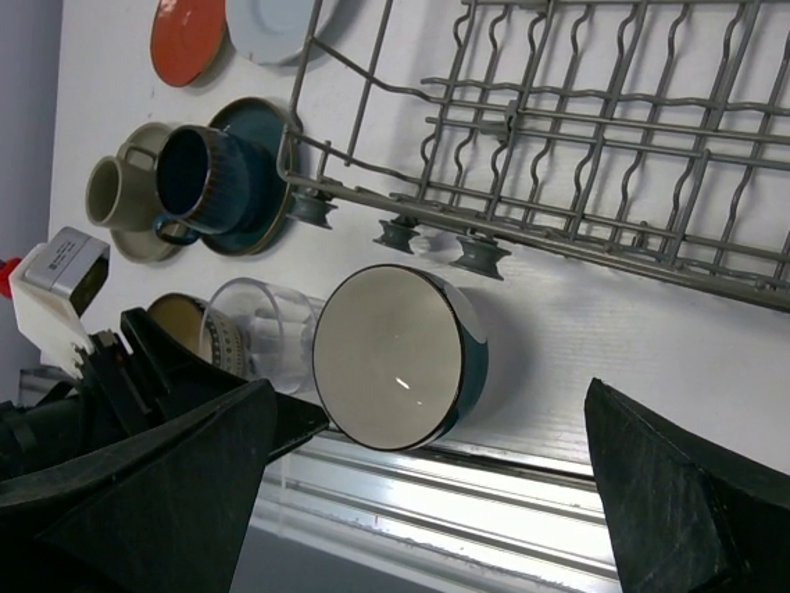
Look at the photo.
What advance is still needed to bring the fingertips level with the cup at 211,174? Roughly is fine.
The cup at 211,174 lies ahead of the gripper tips, along the gripper axis, by 27 cm.
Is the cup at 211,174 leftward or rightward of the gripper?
The cup at 211,174 lies to the gripper's left.
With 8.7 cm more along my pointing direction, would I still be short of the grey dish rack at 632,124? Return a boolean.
true
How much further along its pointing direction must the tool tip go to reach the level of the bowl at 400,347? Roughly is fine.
Projected onto the approach axis, the distance from the fingertips to the bowl at 400,347 comes to 13 cm.
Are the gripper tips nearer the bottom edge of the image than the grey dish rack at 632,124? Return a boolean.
True.
